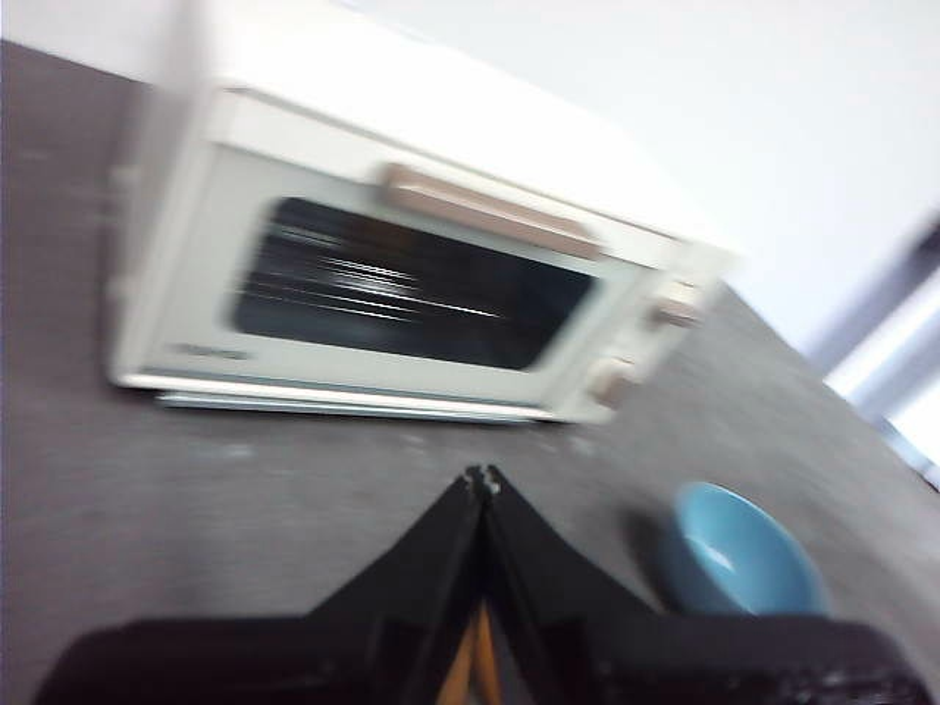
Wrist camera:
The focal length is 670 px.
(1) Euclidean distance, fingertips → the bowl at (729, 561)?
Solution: 449 millimetres.
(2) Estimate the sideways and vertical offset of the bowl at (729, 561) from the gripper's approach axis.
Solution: Right: 188 millimetres, down: 257 millimetres.
